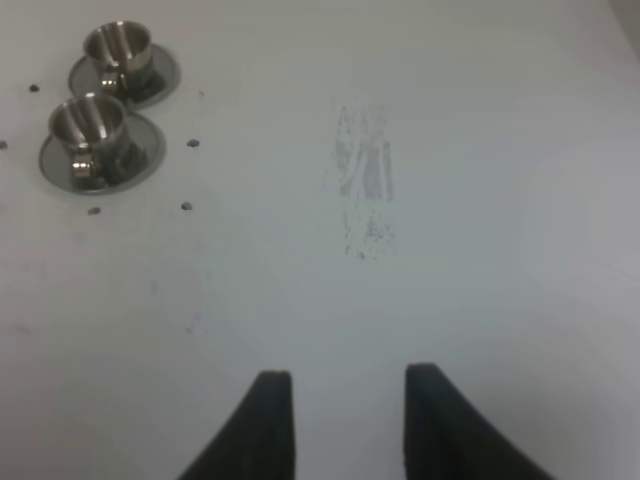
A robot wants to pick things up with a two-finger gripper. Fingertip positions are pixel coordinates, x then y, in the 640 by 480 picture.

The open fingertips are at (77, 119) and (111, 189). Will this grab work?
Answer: Yes

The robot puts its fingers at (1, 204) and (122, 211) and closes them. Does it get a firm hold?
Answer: No

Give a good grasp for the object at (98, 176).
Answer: [[42, 132], [151, 140]]

